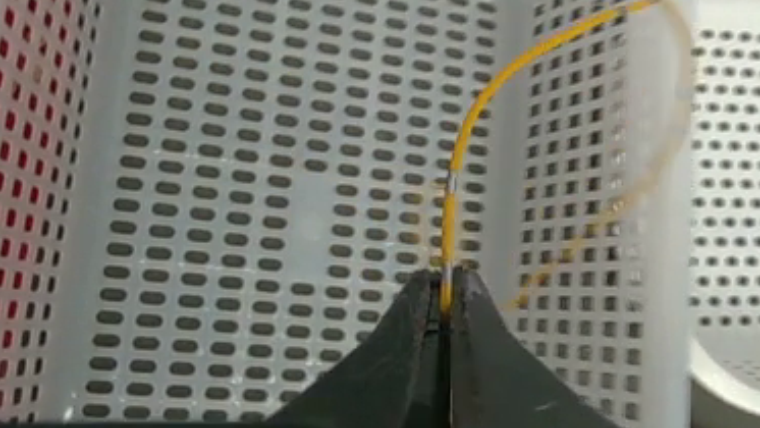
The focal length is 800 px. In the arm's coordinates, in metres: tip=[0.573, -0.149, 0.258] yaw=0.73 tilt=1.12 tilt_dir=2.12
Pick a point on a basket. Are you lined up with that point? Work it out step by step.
Basket: at (3, 3)
Spot straight below the gripper: (273, 331)
Offset right in the picture ≈ -0.103 m
Offset up in the picture ≈ 0.096 m
Picture right, in the arm's axes = (cos(yaw), sin(yaw)) = (cos(0.73), sin(0.73)) = (0.745, 0.667)
Picture up, in the arm's axes = (-sin(yaw), cos(yaw)) = (-0.667, 0.745)
Move = offset right × picture right + offset up × picture up = -0.103 × (0.745, 0.667) + 0.096 × (-0.667, 0.745) = (-0.141, 0.003) m
Target = tip + move = (0.573, -0.149) + (-0.141, 0.003) = (0.432, -0.146) m
Distance to move = √((-0.141)² + 0.003²) = 0.141 m
Lined up (within 0.02 m)? 0.141 ≥ 0.02, so no
